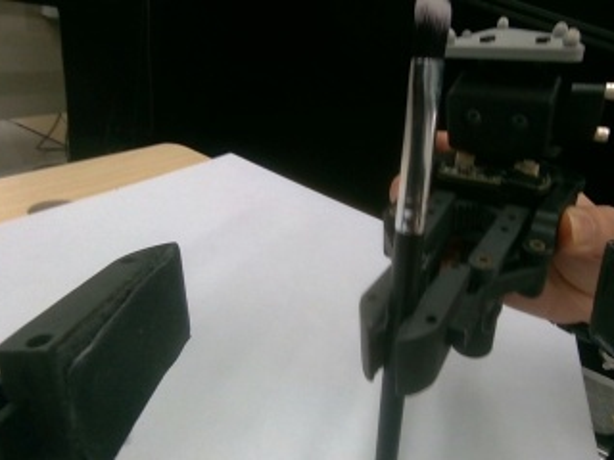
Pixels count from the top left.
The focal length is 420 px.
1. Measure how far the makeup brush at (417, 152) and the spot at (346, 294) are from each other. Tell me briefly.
~30.7 centimetres
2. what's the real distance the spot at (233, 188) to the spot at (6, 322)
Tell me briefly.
I'd say 29.0 centimetres.
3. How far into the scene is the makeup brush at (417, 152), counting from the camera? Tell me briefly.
Its depth is about 9.8 centimetres.
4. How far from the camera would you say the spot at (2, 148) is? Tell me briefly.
That's 173.8 centimetres.
